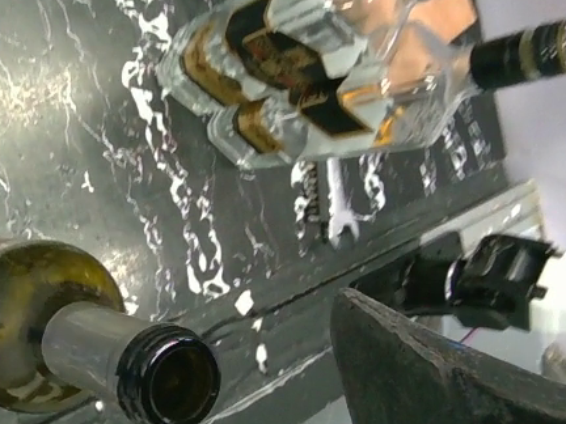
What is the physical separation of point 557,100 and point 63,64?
0.637m

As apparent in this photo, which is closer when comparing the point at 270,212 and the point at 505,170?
the point at 270,212

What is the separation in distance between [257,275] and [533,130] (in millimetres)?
489

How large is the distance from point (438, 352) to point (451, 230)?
26.43 inches

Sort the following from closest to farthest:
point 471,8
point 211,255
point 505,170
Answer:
point 211,255 < point 471,8 < point 505,170

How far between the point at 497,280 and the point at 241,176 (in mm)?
256

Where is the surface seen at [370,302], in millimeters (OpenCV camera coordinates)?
(19, 20, 132)

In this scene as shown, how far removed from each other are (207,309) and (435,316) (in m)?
0.271

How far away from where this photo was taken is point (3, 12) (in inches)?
15.15

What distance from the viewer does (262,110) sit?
0.444m

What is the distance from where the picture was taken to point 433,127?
1.288 ft

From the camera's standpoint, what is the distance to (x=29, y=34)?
398mm

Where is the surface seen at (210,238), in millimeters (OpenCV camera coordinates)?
(-66, 24, 505)

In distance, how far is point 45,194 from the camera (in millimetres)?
402

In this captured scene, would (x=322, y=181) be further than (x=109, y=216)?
Yes

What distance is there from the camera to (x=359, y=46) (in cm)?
36.1

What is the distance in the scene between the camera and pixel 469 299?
0.591m

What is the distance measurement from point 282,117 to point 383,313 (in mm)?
322

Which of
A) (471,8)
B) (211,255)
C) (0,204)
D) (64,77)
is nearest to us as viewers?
(0,204)

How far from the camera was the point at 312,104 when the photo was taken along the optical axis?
0.406 meters

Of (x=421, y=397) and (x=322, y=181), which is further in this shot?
(x=322, y=181)

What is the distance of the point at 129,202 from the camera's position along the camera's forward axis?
1.477ft

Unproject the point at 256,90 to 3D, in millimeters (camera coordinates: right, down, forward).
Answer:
(-21, -90, 429)
